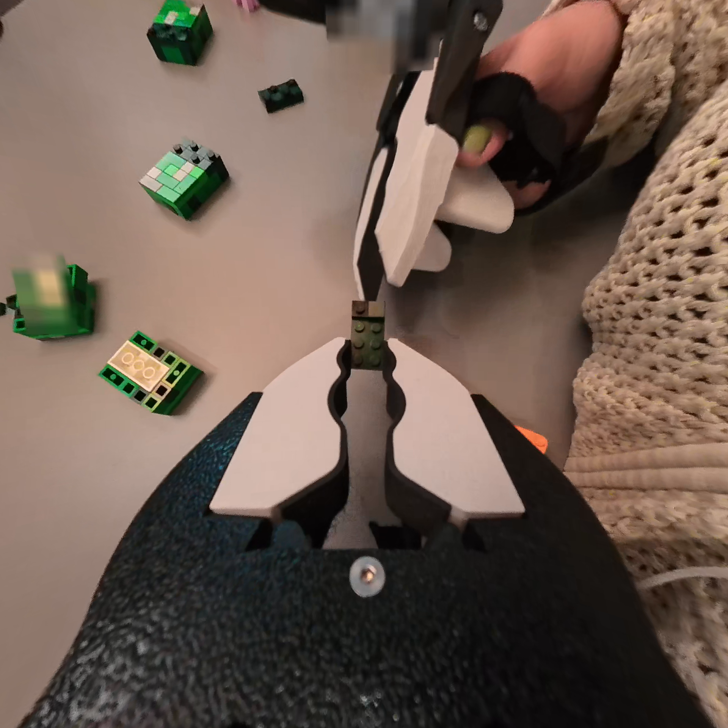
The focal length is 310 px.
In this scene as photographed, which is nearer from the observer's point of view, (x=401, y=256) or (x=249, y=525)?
(x=249, y=525)

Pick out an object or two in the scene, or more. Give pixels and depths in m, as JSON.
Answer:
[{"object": "small dark green studded plate", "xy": [368, 344], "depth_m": 0.144}, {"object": "cube", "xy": [179, 33], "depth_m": 0.245}, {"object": "small dark brick", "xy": [280, 95], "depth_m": 0.243}, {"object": "grey table", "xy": [256, 256], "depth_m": 0.212}, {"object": "tan plate", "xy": [149, 372], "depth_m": 0.171}, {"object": "knit sleeve", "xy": [650, 354], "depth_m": 0.118}]

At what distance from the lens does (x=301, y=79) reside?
0.258 metres

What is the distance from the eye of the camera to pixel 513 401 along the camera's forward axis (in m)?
0.188

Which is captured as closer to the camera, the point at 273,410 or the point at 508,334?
the point at 273,410

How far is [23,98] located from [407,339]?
1.199 ft

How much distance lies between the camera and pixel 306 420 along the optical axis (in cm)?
8.5

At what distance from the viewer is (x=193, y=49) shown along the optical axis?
25.5 cm

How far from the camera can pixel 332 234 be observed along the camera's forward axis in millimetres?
218

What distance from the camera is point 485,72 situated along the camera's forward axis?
135 mm

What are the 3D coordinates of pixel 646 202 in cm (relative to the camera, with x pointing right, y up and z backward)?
(10.9, 6.3, -11.8)

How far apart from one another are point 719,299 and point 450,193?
9.4 cm

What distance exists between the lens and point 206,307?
0.201 m

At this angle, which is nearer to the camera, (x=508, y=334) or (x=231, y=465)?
(x=231, y=465)

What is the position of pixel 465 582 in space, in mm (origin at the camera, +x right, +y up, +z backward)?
(16, -35, -49)

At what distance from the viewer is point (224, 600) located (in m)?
0.047

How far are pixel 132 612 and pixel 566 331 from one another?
236mm

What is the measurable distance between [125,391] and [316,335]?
0.110 metres
